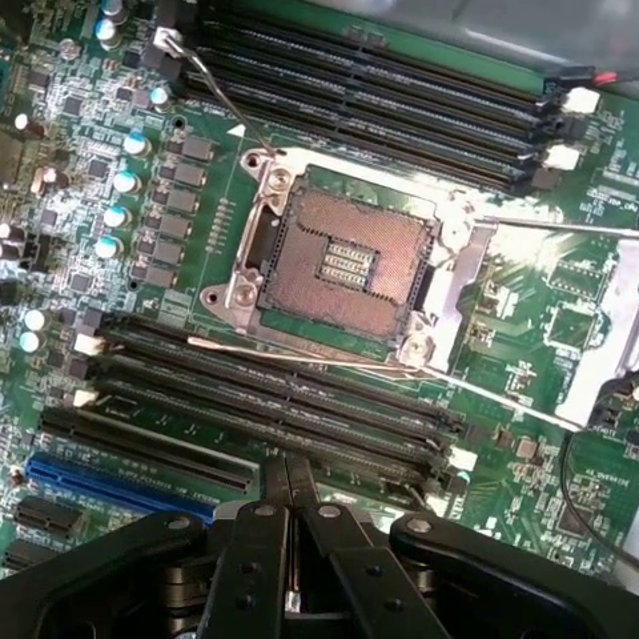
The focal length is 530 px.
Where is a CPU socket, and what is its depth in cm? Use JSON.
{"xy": [346, 260], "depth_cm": 20.7}
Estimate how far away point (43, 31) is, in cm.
20.6
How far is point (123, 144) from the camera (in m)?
0.208
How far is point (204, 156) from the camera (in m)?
0.200
